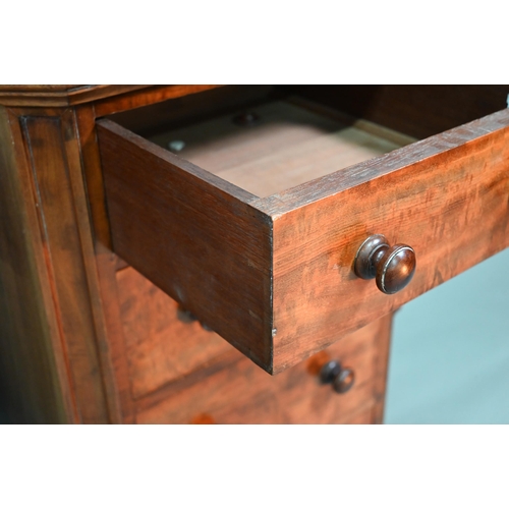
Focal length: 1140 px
The drawer side panel at 191,238 appears at a camera distance of 76.4 cm.
